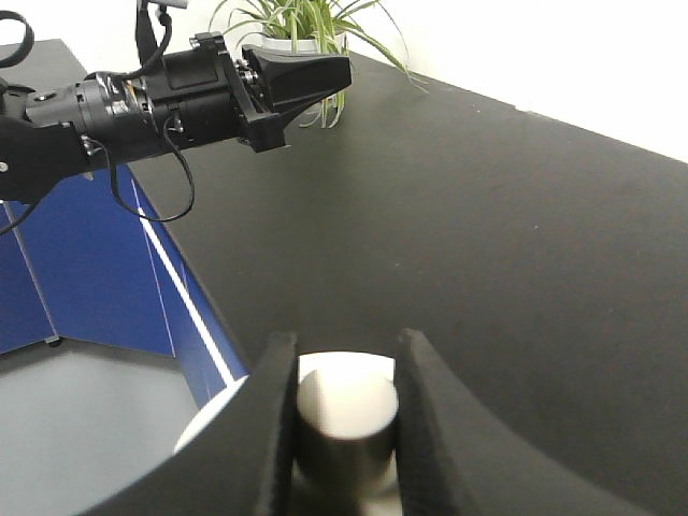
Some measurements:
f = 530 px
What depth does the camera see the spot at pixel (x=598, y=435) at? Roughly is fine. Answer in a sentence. I'd say 0.40 metres.
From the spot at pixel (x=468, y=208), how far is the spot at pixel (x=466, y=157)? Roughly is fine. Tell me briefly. approx 0.18 metres
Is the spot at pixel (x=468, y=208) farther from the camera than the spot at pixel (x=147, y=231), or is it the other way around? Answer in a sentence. The spot at pixel (x=147, y=231), it's more distant.
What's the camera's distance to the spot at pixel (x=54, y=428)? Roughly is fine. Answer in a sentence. I'd say 1.36 metres.
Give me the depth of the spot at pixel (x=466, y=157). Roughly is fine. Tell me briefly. 0.88 metres, roughly.
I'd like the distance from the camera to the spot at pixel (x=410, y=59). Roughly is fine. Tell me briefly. Looks like 1.38 metres.
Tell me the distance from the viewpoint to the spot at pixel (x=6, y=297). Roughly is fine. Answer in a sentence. The camera is 1.46 metres from the spot at pixel (x=6, y=297).
